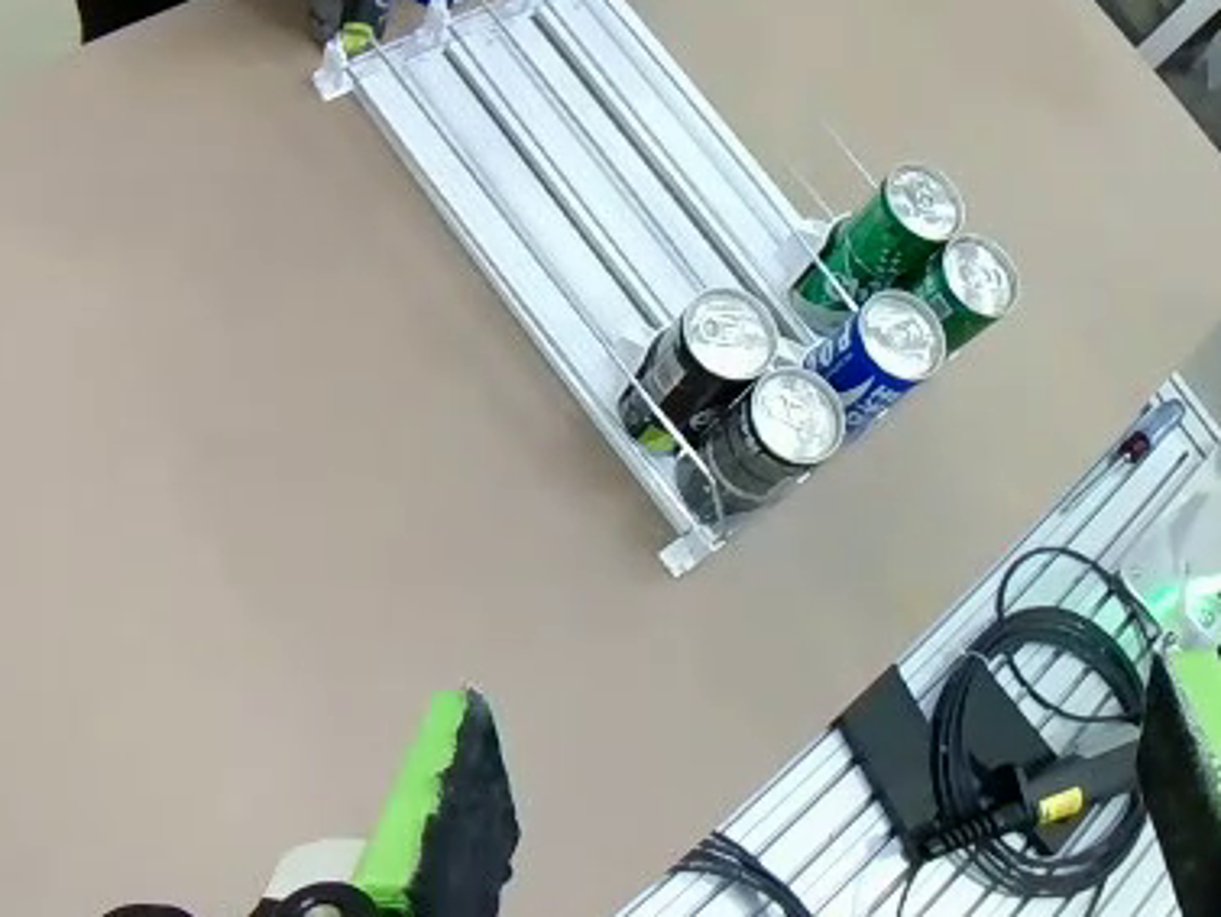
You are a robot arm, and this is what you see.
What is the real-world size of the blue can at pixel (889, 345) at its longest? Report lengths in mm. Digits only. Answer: 66
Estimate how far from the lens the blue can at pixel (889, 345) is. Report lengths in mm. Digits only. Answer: 604
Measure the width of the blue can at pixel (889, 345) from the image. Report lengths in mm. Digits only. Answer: 47
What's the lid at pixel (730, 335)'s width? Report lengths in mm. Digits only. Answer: 49
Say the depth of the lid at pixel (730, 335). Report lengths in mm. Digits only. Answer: 587
